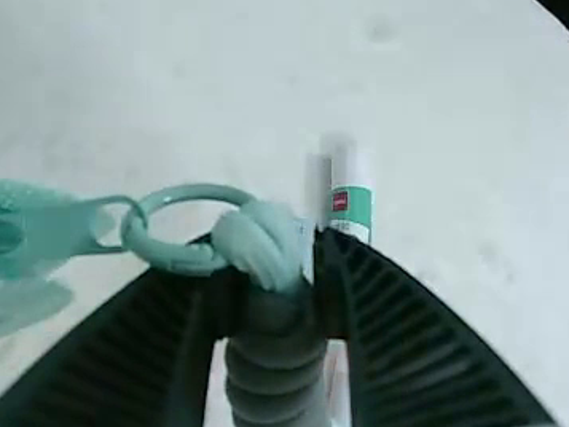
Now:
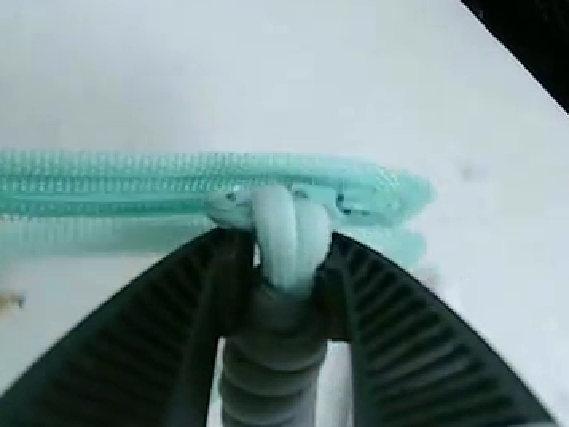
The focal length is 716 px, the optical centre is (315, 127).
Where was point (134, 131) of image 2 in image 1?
out of view
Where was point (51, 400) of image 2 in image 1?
on the gripper
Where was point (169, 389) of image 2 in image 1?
on the gripper
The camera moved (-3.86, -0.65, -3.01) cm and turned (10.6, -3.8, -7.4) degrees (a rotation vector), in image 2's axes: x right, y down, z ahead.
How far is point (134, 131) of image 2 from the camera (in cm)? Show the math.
Same point in image 1: out of view, so can't triangulate
Depth by eye ≈ 38.2 cm
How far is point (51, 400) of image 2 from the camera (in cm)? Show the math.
Same point in image 1: it moves with the camera, so can't triangulate
Depth by eye ≈ 8.7 cm
